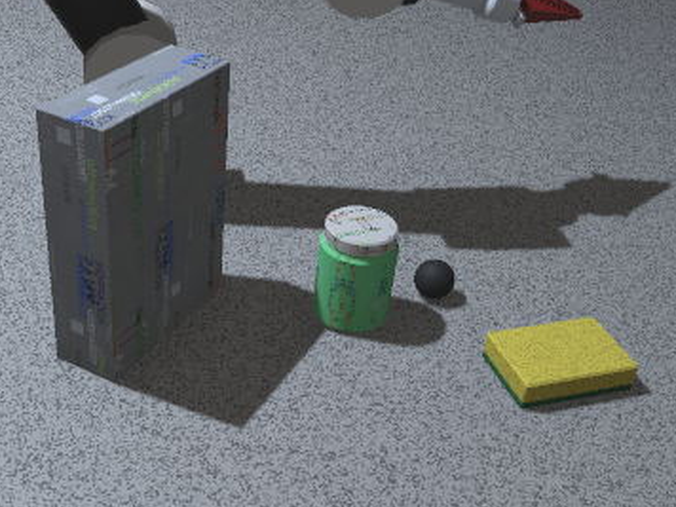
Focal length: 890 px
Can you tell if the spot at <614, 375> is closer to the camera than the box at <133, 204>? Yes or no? no
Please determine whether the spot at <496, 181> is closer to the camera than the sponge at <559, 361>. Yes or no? no
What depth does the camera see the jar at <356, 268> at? 77 centimeters
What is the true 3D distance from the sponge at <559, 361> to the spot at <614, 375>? 5 centimeters
